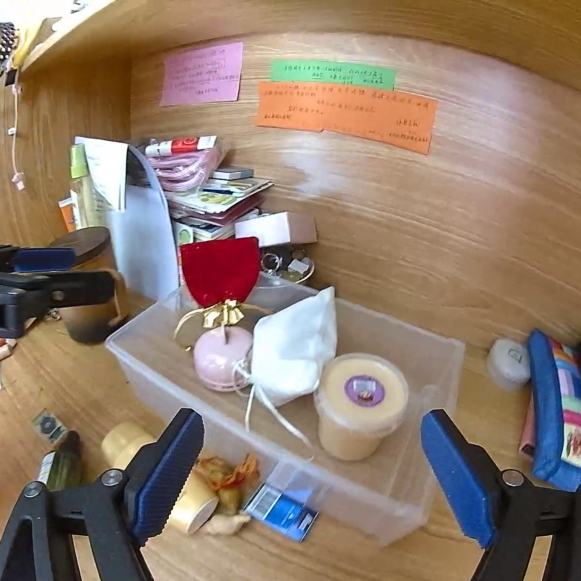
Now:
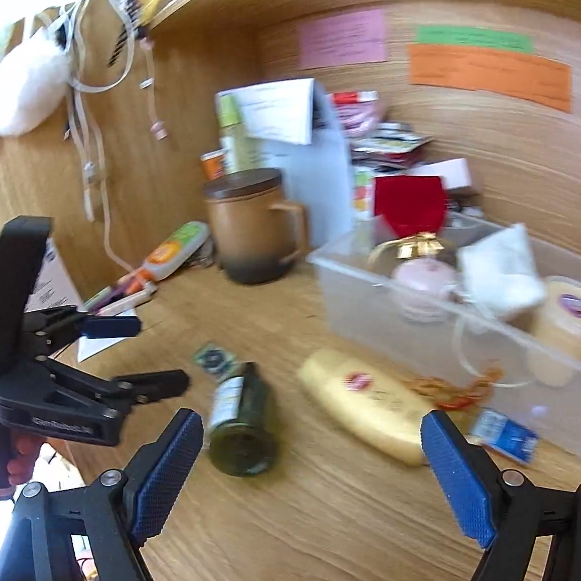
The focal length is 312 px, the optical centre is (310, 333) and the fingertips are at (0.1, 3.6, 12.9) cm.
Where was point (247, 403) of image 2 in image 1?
[52, 479]
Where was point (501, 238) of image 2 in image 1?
[299, 311]
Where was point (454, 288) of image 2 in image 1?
[241, 367]
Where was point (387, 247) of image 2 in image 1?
[191, 317]
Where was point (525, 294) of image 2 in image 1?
[299, 383]
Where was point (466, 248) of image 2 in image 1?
[263, 320]
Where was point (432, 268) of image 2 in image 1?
[229, 341]
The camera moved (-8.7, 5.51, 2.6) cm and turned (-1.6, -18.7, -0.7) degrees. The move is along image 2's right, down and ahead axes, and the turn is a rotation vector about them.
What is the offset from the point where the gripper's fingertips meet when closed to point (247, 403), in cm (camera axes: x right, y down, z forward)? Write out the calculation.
In image 1: (52, 479)
Lens distortion: too large to triangulate
Depth ≈ 16.4 cm
Right of the camera = (x − centre x) × depth ÷ focal length = (247 − 310) × 16.4 ÷ 312 = -3.3 cm
Down from the camera = (y − centre y) × depth ÷ focal length = (403 − 333) × 16.4 ÷ 312 = 3.7 cm
Offset = (right, down, depth) − fingertips = (-3.3, 3.7, 16.4) − (0.1, 3.6, 12.9) = (-3.4, 0.1, 3.5) cm
Would the fingertips close on that exact spot? no
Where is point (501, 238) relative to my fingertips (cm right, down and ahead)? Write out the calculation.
In image 1: (299, 311)
Lens distortion: too large to triangulate
Depth ≈ 22.1 cm
Right of the camera ≈ 16.4 cm
Down from the camera ≈ -8.1 cm
Offset = (right, down, depth) − fingertips = (16.4, -8.1, 22.1) − (0.1, 3.6, 12.9) = (16.3, -11.7, 9.2) cm
Would the fingertips close on that exact spot? no
